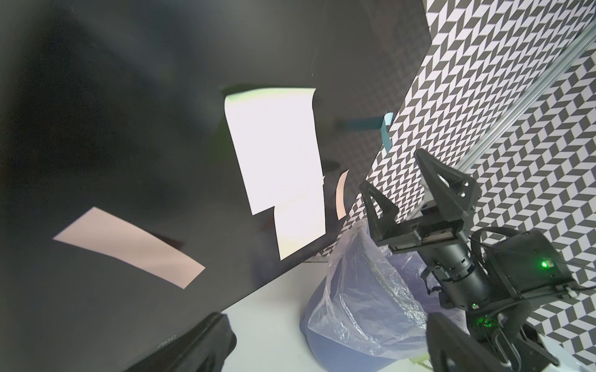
* **sideways and up-down TCP shift to the pink sticky note at (100,233) (centimeters; positive means right and up):** [-10.6, 2.4]
* **the pink sticky note at (100,233) depth (from camera) (centimeters):** 10.5
